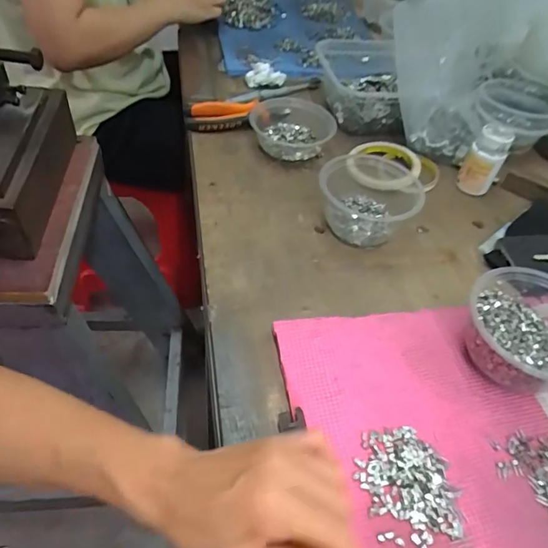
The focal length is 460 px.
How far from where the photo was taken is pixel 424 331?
428 millimetres

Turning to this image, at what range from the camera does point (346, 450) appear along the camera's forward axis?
0.348m

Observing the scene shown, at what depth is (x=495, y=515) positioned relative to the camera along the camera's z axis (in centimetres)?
32.9

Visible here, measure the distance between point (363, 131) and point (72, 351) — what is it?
1.649 ft

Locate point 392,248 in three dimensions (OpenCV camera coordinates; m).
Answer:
(0.133, -0.028, 0.512)

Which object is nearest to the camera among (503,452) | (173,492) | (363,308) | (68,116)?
(173,492)

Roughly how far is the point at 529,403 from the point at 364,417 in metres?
0.149

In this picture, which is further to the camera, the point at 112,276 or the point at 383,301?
the point at 112,276

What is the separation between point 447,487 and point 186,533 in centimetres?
19.7

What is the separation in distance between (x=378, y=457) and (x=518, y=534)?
107 mm

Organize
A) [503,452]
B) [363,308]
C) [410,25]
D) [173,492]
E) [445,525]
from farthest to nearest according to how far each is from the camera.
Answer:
[410,25] → [363,308] → [503,452] → [445,525] → [173,492]

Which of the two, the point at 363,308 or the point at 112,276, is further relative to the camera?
the point at 112,276

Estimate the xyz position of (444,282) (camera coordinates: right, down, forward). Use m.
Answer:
(0.186, 0.009, 0.497)

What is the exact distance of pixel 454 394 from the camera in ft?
1.279

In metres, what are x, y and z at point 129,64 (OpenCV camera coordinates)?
(-0.260, -0.377, 0.823)

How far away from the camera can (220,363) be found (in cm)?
40.4

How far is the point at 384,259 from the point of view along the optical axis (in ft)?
1.643

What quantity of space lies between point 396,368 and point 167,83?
781 mm

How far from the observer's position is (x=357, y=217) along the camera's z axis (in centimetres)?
51.9

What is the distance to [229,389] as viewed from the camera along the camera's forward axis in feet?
1.268

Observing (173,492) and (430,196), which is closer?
(173,492)

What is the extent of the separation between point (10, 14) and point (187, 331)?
2.318 ft

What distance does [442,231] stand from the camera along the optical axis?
1.798ft
